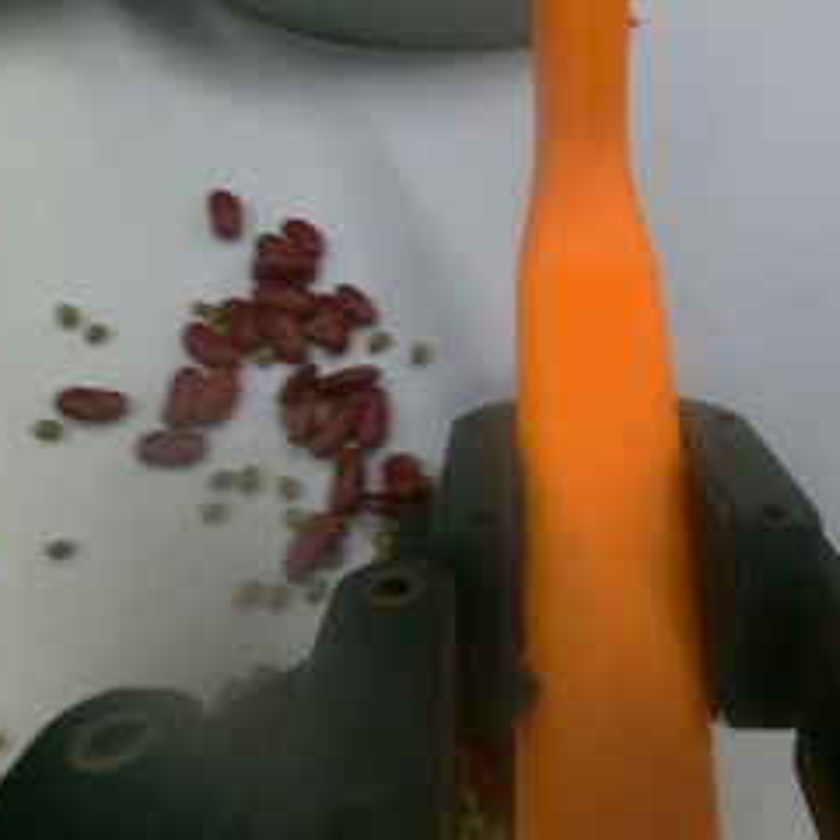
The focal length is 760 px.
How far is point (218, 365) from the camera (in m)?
0.181
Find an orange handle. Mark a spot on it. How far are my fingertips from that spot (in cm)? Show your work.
Where the fingertips would meet: pixel (584, 463), depth ≈ 11.2 cm
Orange handle: pixel (614, 771), depth ≈ 7.2 cm
Ahead = object depth − fingertip depth = 7.2 − 11.2 = -4.0 cm
Right of the fingertips ≈ 0.0 cm
Down from the fingertips ≈ 2.7 cm
Straight-line distance = √(ahead² + right² + down²) = √((-4.0)² + 0.0² + 2.7²) = 4.8 cm
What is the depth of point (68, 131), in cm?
21.7
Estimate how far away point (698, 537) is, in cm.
8.5
